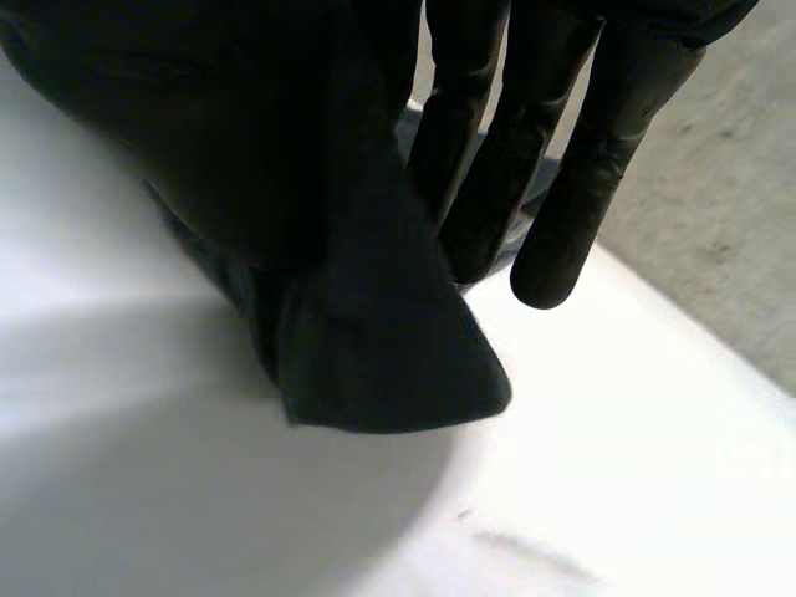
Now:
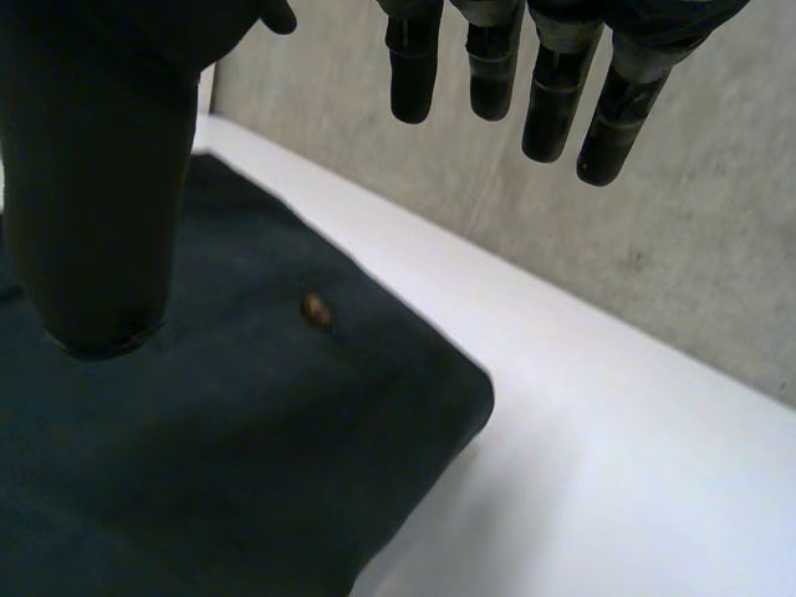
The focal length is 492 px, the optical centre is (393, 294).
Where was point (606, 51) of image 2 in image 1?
[760, 13]
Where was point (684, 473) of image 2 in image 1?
[788, 466]
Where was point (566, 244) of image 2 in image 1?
[646, 219]
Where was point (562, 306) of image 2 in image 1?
[632, 280]
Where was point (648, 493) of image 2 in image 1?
[764, 474]
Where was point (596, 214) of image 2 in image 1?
[690, 193]
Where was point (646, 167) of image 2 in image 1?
[764, 152]
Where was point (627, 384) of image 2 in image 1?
[709, 368]
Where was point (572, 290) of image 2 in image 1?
[638, 269]
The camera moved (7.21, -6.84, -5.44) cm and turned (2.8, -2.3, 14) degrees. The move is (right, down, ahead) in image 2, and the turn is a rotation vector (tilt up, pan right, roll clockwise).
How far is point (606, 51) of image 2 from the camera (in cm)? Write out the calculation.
Same point in image 1: (760, 13)
Lens distortion: small
Corrected for the turn = (760, 13) rotated by (-2.8, 2.3, -14) degrees = (703, -45)
Shift in x = 703 - 606 = 97 px
Pixels from centre = 703 - 393 = 310 px
Depth = (focal length * move right - pixels from centre * move ahead) / shift = (492 * 7.21 - 310 * (-5.44)) / 97 = (3547.32 - (-1686.4)) / 97 = 5233.72 / 97 = 54.0 cm
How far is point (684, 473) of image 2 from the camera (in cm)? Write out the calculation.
Same point in image 1: (788, 466)
Lens distortion: small
Corrected for the turn = (788, 466) rotated by (-2.8, 2.3, -14) degrees = (862, 391)
Shift in x = 862 - 684 = 178 px
Pixels from centre = 862 - 393 = 469 px
Depth = (focal length * move right - pixels from centre * move ahead) / shift = (492 * 7.21 - 469 * (-5.44)) / 178 = (3547.32 - (-2551.36)) / 178 = 6098.68 / 178 = 34.3 cm
